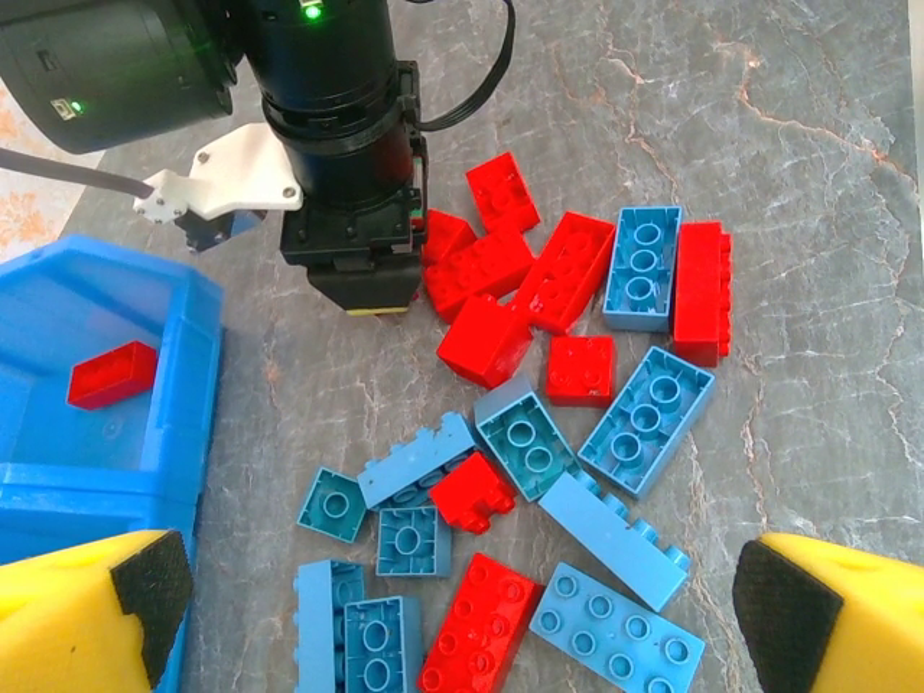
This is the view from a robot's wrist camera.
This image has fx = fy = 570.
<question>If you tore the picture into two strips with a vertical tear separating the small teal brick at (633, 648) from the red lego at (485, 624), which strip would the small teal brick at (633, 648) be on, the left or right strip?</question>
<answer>right</answer>
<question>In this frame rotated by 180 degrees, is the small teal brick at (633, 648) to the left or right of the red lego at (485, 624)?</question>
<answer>left</answer>
